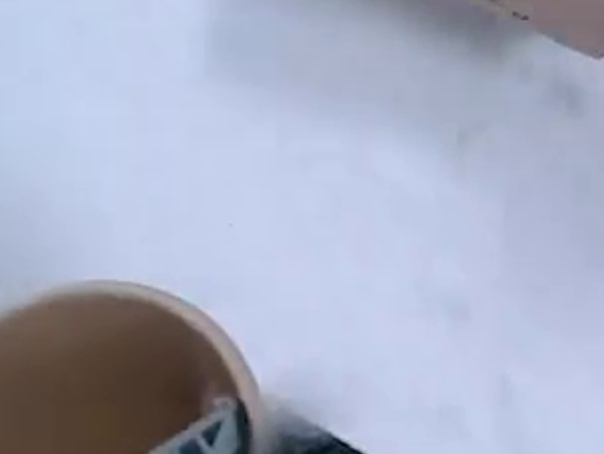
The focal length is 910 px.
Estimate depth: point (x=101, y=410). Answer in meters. 0.182 meters
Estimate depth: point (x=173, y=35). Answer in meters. 0.233 meters
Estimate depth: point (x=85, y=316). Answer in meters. 0.170 meters
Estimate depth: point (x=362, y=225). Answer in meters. 0.242 meters
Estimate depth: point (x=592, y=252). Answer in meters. 0.236 meters
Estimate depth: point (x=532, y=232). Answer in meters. 0.237 meters
